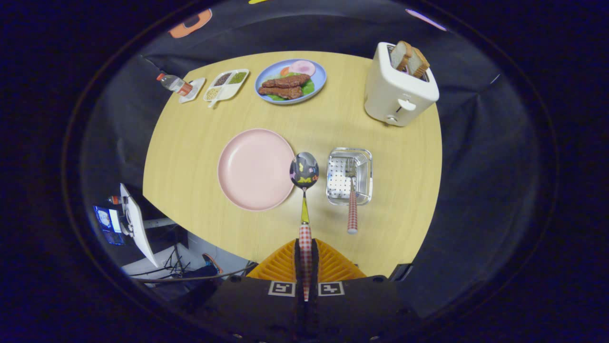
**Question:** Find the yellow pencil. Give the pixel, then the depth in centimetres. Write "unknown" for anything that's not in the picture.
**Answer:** unknown

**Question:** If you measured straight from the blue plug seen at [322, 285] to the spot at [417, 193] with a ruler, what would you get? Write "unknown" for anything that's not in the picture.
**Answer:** unknown

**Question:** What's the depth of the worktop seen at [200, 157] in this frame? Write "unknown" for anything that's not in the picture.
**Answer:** roughly 36.8 cm

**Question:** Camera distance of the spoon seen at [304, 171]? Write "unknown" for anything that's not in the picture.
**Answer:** roughly 19.1 cm

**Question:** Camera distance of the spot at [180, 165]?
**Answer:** roughly 37.4 cm

